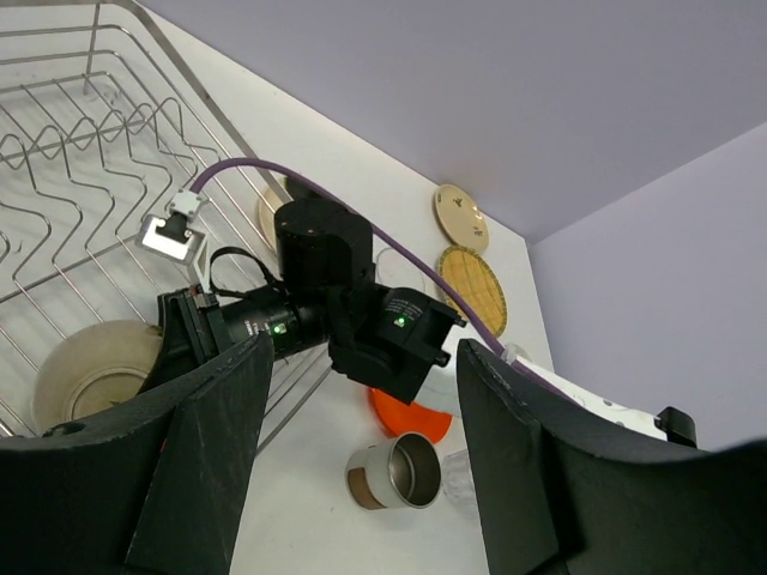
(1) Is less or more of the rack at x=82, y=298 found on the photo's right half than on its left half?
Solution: Less
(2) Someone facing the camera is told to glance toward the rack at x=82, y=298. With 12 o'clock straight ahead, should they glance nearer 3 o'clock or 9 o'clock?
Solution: 3 o'clock
